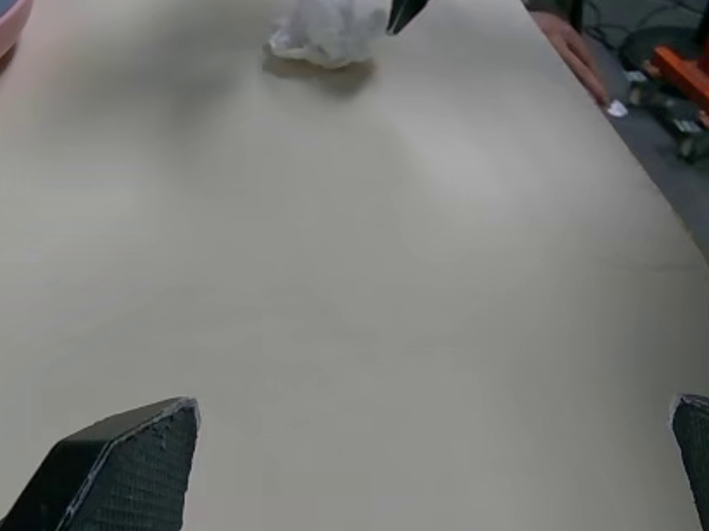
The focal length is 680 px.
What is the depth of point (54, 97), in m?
0.275
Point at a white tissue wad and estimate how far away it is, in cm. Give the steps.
Location: (325, 31)
Edges: (295, 8), (370, 43)
Apparent size = sqrt((370 - 295)**2 + (43 - 8)**2) = 83 px
Real size ~ 3.6 cm
Depth = focal length * real size / apparent size = 680 * 3.6 / 83 = 29.5 cm
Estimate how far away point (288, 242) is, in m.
0.223
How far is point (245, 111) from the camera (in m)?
0.276
